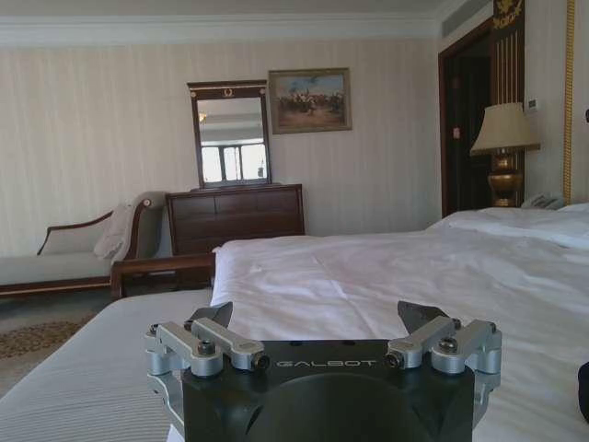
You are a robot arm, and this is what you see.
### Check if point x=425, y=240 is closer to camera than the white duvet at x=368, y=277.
No.

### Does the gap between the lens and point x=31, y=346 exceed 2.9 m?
No.

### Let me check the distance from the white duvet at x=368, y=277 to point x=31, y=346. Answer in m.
2.276

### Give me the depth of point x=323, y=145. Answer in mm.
3649

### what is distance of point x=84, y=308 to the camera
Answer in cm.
286.9

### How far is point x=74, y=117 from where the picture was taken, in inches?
130.7

